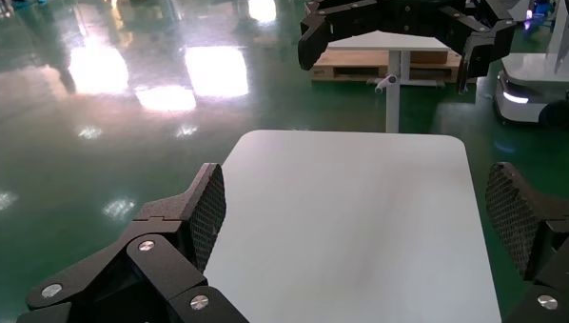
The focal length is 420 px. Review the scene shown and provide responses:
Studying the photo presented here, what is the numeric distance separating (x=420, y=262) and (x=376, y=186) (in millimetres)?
207

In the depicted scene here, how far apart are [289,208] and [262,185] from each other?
0.09 m

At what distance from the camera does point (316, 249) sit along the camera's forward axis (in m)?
0.69

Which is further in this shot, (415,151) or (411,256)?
(415,151)

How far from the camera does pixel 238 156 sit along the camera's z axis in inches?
36.63

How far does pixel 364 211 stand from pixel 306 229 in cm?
11.7

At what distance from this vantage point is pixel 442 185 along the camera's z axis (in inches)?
31.86

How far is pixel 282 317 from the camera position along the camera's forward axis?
59.1cm

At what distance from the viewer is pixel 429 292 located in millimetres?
610

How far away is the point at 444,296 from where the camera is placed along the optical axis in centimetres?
60.4

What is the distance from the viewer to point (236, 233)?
0.74m

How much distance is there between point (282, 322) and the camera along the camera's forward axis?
58.4 cm

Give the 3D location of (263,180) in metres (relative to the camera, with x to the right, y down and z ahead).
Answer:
(-0.042, 0.039, 0.863)

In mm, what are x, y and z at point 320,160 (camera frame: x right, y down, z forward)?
(81, -2, 911)

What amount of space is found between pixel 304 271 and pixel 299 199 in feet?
0.59

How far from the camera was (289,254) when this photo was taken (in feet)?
2.26

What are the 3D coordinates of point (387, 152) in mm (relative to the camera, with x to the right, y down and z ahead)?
(235, -19, 920)

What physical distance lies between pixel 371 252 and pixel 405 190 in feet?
0.62

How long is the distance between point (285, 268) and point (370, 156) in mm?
361
